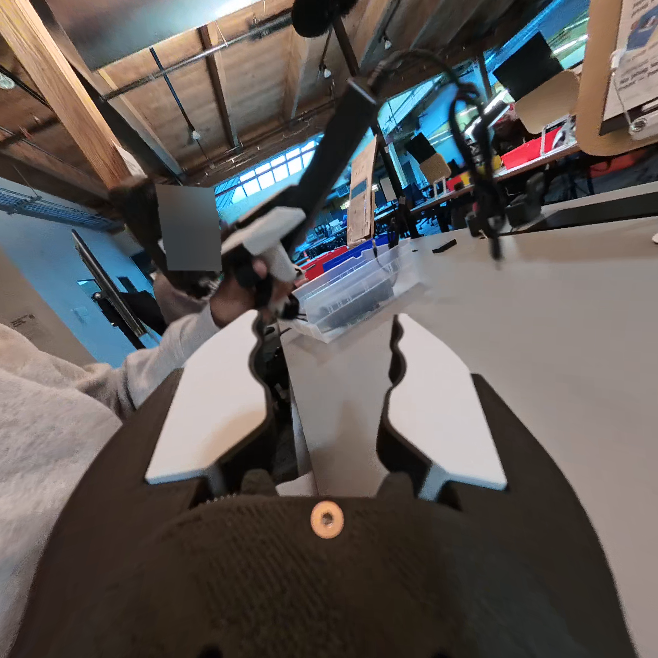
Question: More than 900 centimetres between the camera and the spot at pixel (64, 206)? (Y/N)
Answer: N

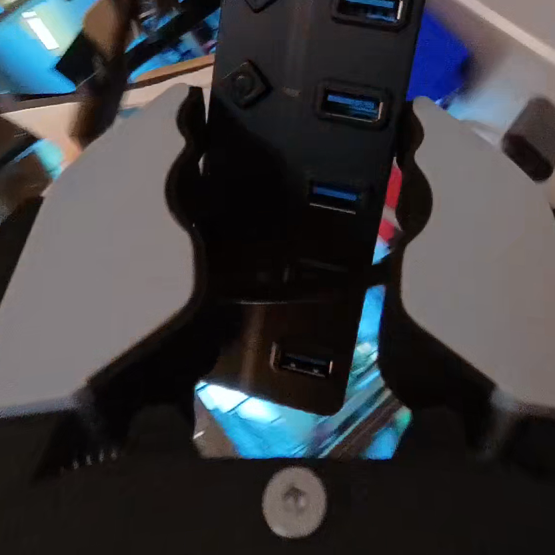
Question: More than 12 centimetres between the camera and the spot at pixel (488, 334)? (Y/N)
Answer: N

